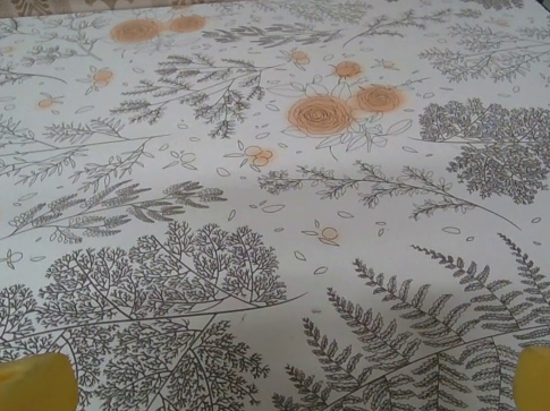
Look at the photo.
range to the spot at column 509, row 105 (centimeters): 27.5
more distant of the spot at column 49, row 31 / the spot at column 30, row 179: spot at column 49, row 31
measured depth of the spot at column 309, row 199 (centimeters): 22.8
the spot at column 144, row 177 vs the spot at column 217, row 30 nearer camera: spot at column 144, row 177
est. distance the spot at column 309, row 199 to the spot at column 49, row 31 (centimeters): 27.7
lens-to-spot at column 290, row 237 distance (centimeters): 21.3
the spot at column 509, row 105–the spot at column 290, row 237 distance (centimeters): 17.4
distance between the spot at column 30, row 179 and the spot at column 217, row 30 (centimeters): 18.7
